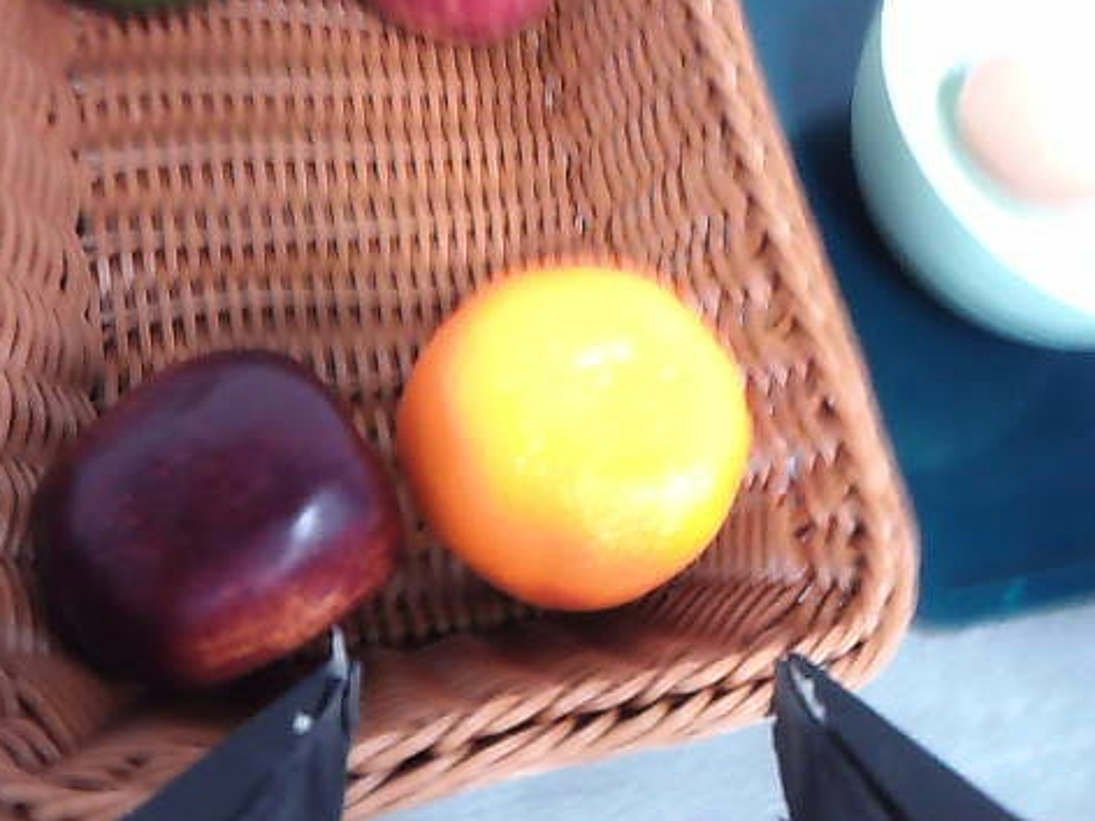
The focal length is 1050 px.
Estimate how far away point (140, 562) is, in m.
0.18
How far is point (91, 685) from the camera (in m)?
0.20
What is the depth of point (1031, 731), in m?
0.30
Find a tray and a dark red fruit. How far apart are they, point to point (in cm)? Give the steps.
Tray: at (1068, 474), depth: about 33.0 cm
Dark red fruit: at (216, 520), depth: about 18.6 cm
Difference in the image plane: about 21.7 cm
Depth difference = 33.0 - 18.6 = 14.4 cm
Distance = sqrt(difference in the image plane^2 + depth difference^2) = sqrt(21.7^2 + 14.4^2) = 26.0 cm
